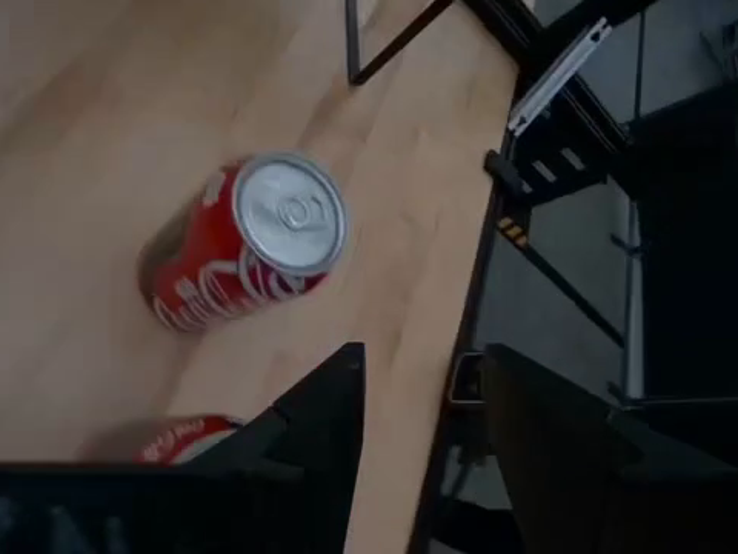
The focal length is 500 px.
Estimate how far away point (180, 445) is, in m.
0.164
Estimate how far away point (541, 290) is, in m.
2.033
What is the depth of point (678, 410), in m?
2.070
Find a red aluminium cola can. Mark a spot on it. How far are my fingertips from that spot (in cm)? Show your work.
Where the fingertips would meet: at (427, 368), depth ≈ 11.0 cm
Red aluminium cola can: at (246, 248), depth ≈ 19.3 cm
Ahead = object depth - fingertip depth = 19.3 - 11.0 = 8.3 cm
Right of the fingertips ≈ -6.2 cm
Down from the fingertips ≈ -3.2 cm
Total distance = √(ahead² + right² + down²) = √(8.3² + (-6.2)² + (-3.2)²) = 10.8 cm
